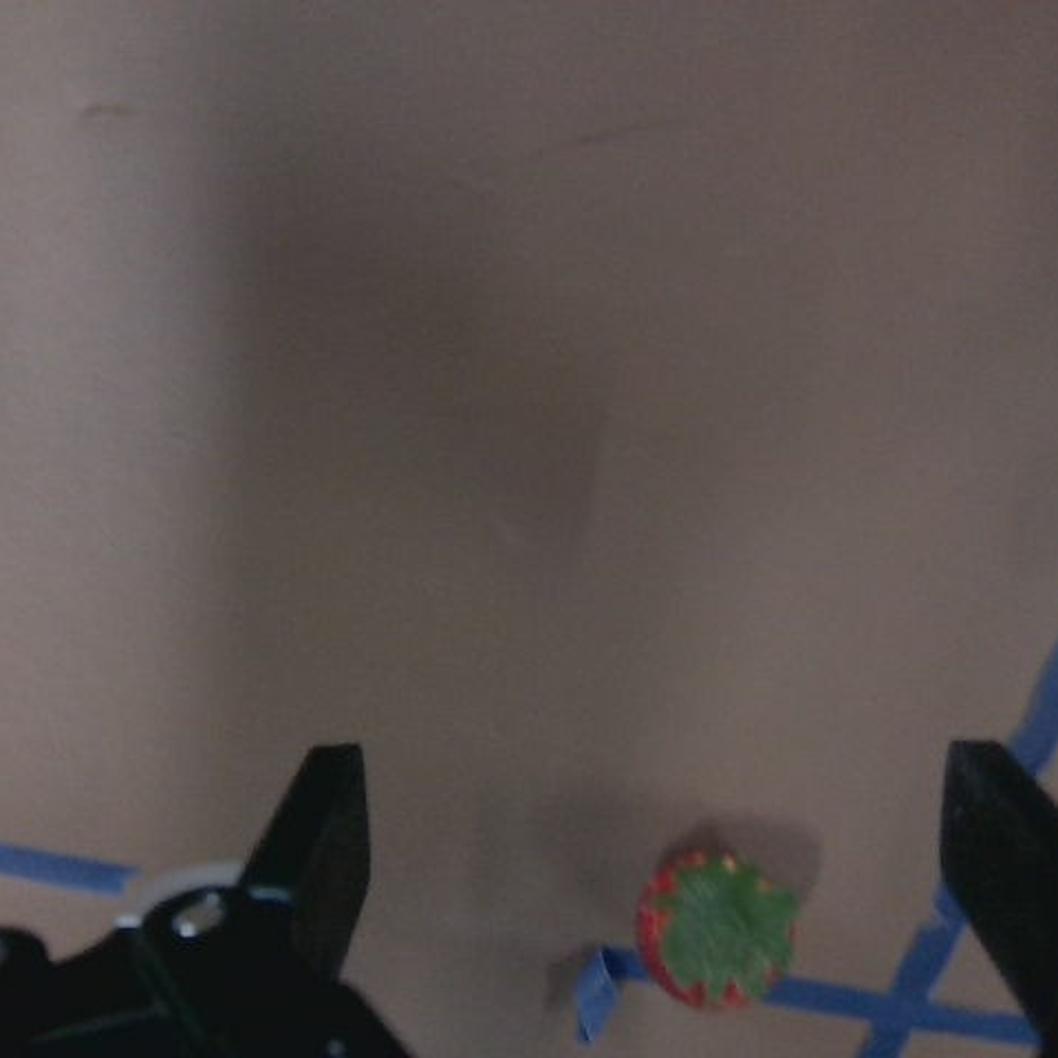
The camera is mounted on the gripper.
How wide should I open the fingers to get around the strawberry located at (715, 924) (centimetres)? Round it. Tell me briefly. Just about 3 cm.
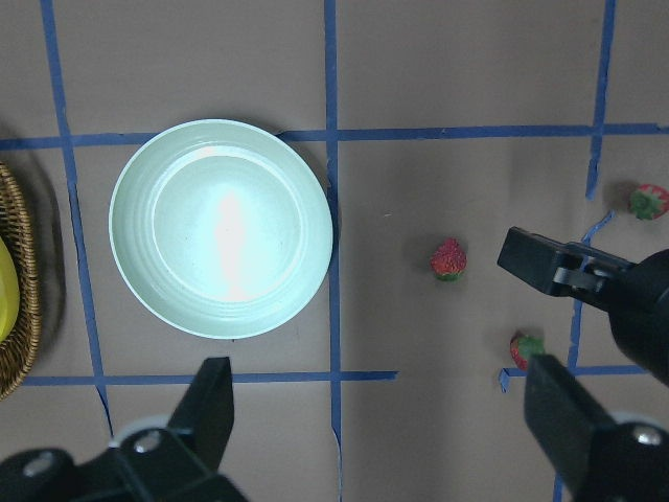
How wide should I open the fingers to get around the mint-green plate located at (222, 224) (centimetres)? Round it. Tell me briefly. Just about 20 cm.
